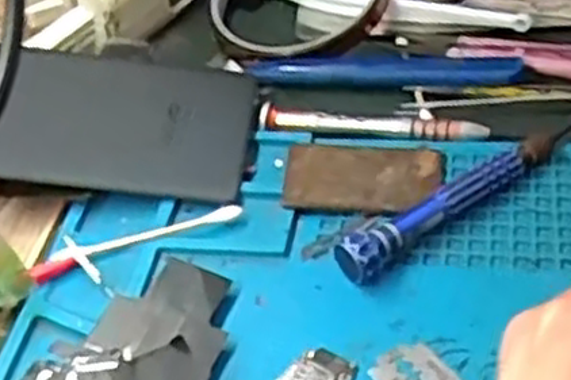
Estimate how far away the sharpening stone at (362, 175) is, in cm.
36.8
